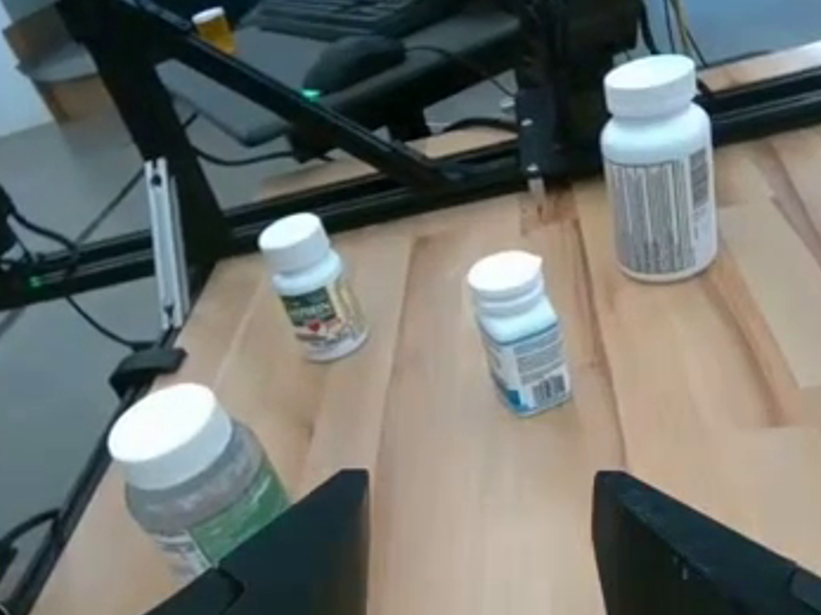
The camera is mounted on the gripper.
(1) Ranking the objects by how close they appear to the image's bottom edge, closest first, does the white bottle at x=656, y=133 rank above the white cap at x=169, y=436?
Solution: No
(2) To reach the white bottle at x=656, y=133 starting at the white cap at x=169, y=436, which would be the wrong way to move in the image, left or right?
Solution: Left
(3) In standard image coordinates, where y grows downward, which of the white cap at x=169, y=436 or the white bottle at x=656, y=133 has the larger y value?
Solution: The white cap
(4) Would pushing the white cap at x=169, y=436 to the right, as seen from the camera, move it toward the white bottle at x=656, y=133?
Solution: Yes
